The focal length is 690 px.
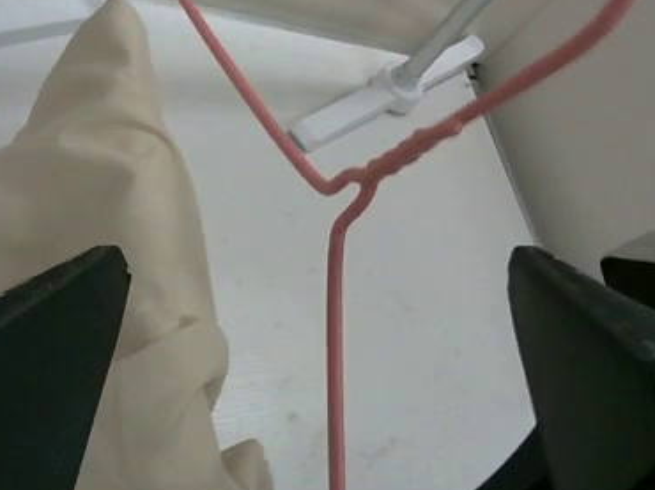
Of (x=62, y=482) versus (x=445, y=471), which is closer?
(x=62, y=482)

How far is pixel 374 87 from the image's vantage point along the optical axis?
785 millimetres

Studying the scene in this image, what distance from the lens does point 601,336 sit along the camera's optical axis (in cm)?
10.0

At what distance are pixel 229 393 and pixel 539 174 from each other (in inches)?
20.77

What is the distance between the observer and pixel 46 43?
1.998 feet

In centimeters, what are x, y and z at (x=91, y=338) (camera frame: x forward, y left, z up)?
(13.5, 4.5, -1.8)

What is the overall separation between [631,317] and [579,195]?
0.782 metres

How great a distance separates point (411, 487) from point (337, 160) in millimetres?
325

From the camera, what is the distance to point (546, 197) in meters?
0.877

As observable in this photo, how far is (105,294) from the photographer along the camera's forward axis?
0.143 m

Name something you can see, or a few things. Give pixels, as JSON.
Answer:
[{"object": "pink hanger", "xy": [393, 156]}, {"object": "beige trousers", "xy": [119, 213]}]

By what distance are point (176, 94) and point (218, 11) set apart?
0.137 meters

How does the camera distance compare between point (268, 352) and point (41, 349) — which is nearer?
point (41, 349)

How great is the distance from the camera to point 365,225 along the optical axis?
705 mm

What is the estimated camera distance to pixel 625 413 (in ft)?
0.307

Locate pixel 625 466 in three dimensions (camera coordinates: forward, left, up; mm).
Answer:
(94, -40, -30)

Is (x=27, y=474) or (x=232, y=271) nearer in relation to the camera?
(x=27, y=474)

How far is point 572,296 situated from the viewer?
0.369ft
